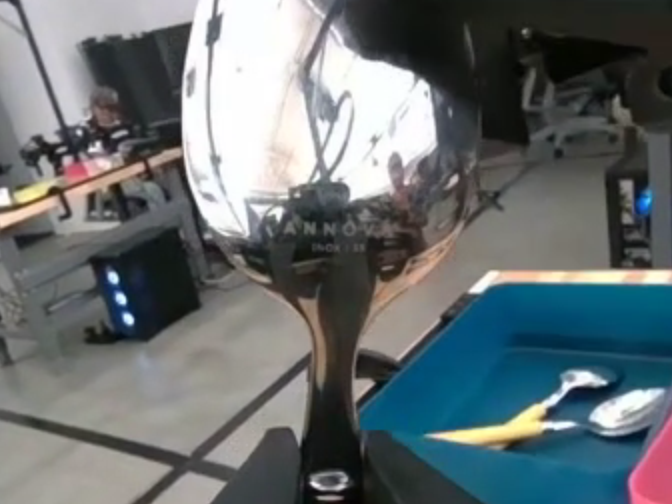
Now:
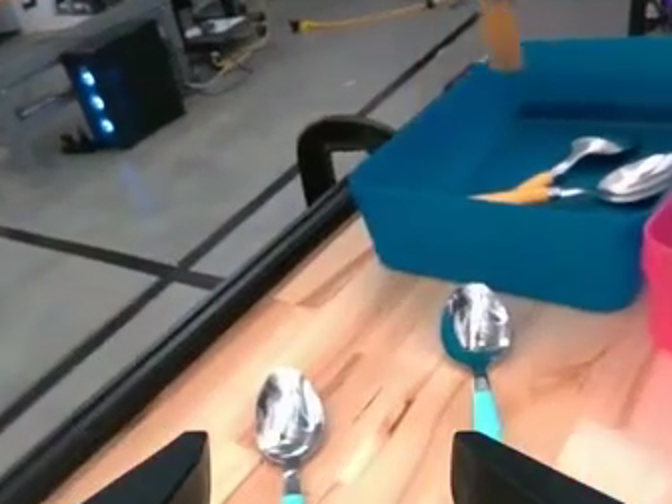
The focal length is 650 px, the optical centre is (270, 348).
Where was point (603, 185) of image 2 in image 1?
[592, 417]
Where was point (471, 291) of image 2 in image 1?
out of view
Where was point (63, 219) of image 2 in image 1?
[81, 407]
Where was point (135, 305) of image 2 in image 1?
[149, 494]
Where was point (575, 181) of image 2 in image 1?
[566, 413]
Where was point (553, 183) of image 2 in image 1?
[545, 415]
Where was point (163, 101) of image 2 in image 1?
[180, 296]
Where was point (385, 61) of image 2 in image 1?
hidden
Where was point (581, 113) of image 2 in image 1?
[568, 343]
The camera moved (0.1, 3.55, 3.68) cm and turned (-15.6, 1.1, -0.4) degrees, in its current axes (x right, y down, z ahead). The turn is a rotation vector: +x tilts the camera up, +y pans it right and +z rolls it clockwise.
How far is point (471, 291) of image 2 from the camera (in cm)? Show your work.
Match in image 1: out of view, so can't triangulate
Depth ≈ 37.4 cm
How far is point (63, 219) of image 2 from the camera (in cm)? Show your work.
Match in image 1: (81, 407)
Lens distortion: small
Corrected for the turn = (81, 407) rotated by (15.6, -1.1, 0.4) degrees = (65, 227)
Disparity in y = 227 − 219 = 8 px, too small to triangulate
Depth ≈ 281.2 cm
